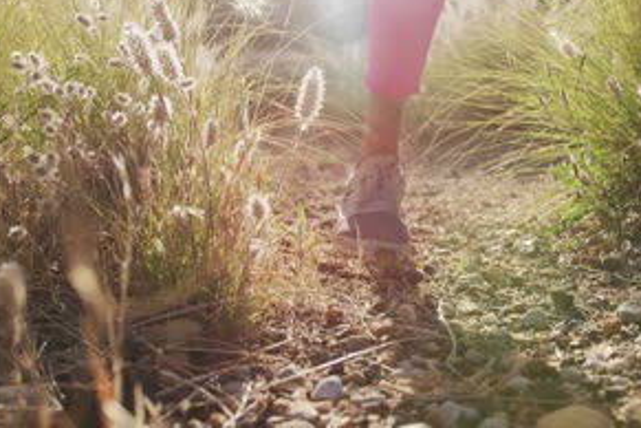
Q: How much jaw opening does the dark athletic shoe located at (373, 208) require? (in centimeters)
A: The span of the dark athletic shoe located at (373, 208) from edge to edge is 8.6 cm.
